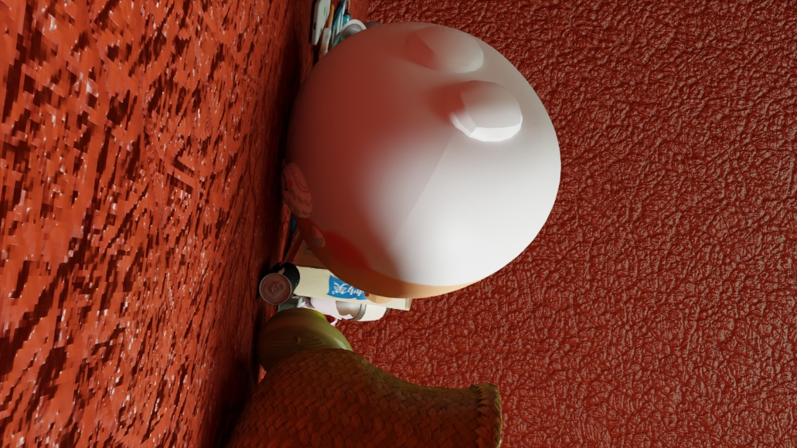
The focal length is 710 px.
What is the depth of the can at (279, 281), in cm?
67.8
